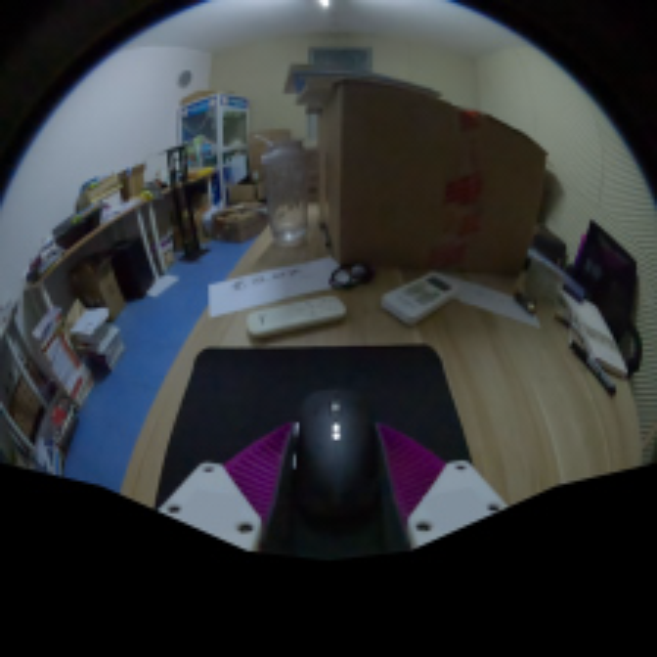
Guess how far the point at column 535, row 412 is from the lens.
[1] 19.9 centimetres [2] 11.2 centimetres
[1] 19.9 centimetres

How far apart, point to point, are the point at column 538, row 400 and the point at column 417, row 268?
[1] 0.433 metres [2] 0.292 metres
[2] 0.292 metres

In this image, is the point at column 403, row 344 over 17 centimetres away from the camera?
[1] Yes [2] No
[1] Yes

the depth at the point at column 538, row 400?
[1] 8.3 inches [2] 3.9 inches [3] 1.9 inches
[1] 8.3 inches

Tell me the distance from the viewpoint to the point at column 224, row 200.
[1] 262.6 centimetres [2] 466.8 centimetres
[1] 262.6 centimetres

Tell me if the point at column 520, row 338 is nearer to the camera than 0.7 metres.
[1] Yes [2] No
[1] Yes

